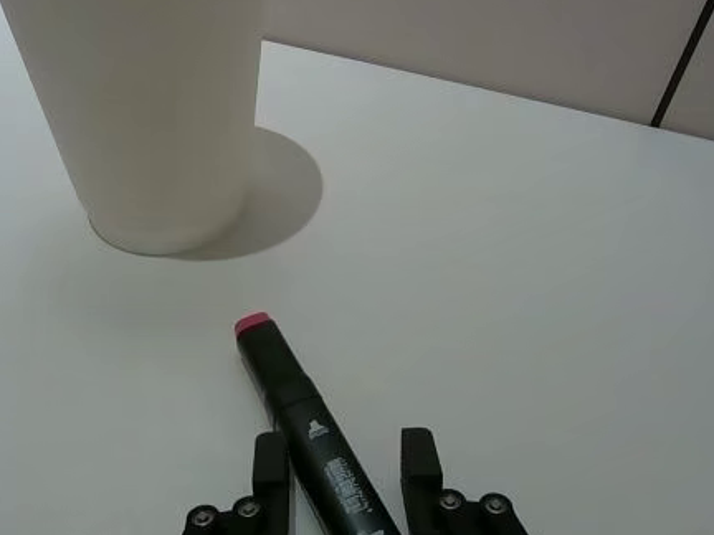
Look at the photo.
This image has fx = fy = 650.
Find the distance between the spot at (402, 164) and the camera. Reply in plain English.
It's 31.3 cm away.
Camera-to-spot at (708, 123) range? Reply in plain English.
Approximately 34.2 cm.
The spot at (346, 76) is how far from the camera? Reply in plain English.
I'd estimate 36.0 cm.
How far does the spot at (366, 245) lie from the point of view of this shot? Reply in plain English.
That's 27.6 cm.
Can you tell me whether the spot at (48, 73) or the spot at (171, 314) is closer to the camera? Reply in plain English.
The closer one is the spot at (48, 73).
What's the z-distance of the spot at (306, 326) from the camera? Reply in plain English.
Depth: 24.3 cm.
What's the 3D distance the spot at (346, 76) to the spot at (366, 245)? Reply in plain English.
The distance is about 12.8 cm.
